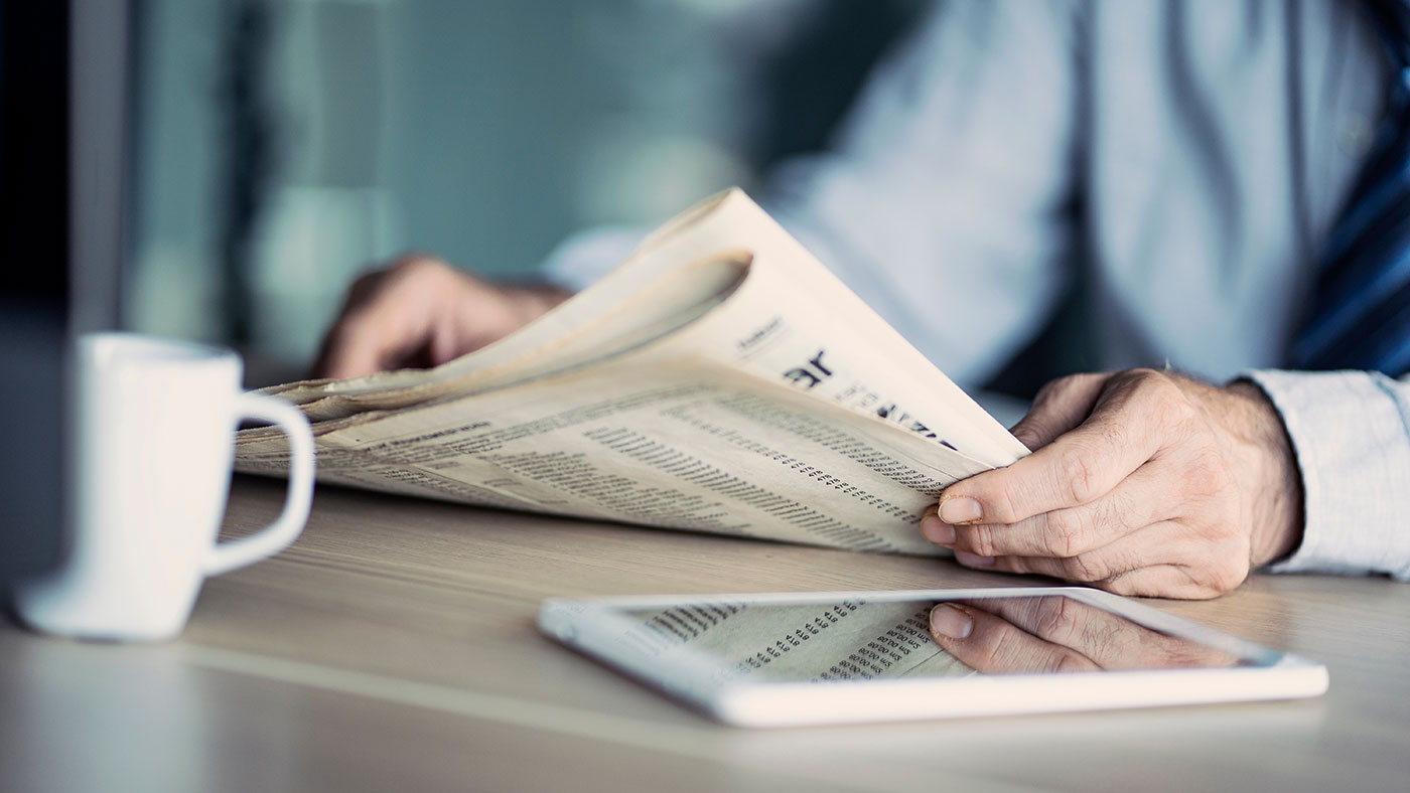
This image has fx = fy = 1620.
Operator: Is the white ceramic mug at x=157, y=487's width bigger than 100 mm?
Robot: no
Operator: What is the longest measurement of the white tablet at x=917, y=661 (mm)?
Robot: 265 mm
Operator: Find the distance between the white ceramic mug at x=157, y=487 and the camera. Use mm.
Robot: 505 mm
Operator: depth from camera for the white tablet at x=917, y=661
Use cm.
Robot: 54.2 cm
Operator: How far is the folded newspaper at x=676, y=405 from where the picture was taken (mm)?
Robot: 630 mm
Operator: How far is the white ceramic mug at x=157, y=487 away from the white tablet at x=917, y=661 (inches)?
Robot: 9.9 in
